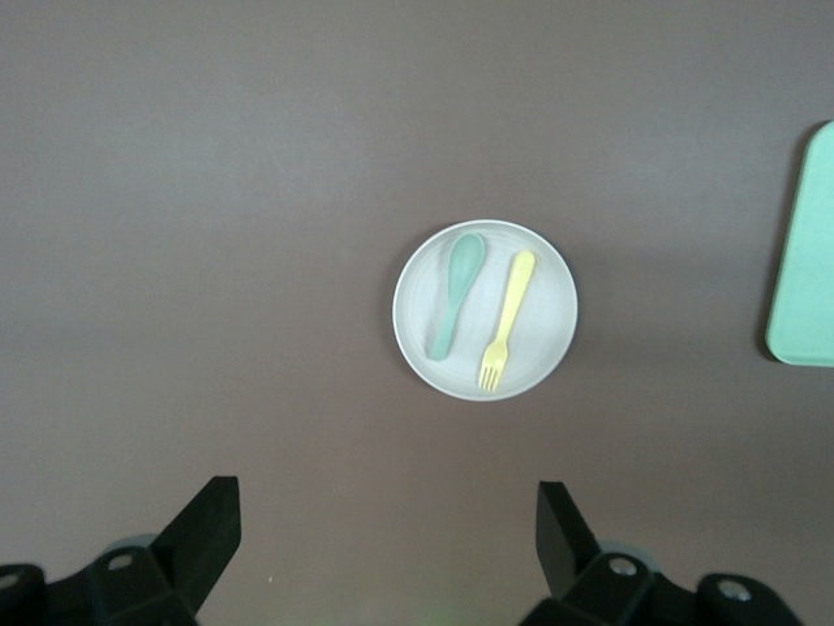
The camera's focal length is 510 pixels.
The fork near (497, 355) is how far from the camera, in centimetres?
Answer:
57.1
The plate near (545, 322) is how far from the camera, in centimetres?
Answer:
56.7
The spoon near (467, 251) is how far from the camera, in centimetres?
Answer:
54.2
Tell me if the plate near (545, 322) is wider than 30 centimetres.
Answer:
no
